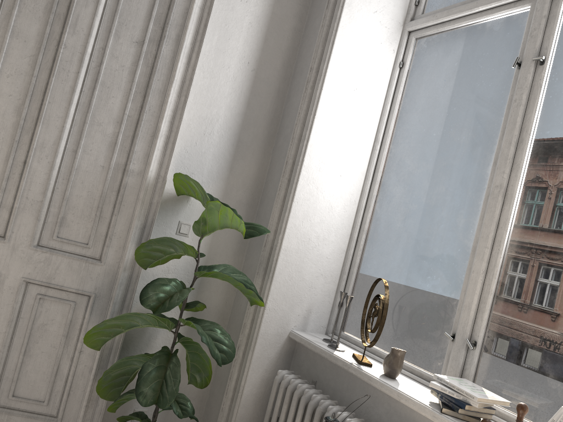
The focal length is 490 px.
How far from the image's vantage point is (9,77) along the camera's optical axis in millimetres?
2534

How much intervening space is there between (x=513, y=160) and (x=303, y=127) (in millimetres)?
1111

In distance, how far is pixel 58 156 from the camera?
255 centimetres

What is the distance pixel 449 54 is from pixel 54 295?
2.50m

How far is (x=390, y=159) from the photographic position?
2.88 metres

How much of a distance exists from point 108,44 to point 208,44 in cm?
53

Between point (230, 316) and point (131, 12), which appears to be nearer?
point (131, 12)

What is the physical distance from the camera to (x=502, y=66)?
2.38 meters

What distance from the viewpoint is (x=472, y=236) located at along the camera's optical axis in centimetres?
229

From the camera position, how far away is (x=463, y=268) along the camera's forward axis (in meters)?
2.29

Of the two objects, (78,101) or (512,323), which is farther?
(78,101)

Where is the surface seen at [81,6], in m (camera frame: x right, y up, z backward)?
(-1.06, 1.10, -2.57)

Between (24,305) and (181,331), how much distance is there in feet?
2.73

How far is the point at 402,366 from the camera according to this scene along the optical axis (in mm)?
2221

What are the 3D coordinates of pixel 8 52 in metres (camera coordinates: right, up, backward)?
(-1.42, 0.85, -2.53)

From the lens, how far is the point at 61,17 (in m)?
2.57

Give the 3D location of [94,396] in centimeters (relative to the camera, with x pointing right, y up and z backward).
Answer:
(-99, -96, -259)

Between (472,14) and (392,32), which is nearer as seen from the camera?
(472,14)

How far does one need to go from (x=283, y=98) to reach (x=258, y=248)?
36.9 inches

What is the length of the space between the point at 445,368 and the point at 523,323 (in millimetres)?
420

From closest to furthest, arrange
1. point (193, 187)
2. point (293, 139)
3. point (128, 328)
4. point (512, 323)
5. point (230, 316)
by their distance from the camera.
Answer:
point (512, 323) < point (128, 328) < point (193, 187) < point (293, 139) < point (230, 316)

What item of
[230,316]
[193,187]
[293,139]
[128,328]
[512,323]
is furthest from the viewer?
[230,316]

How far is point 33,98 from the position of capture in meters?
2.55
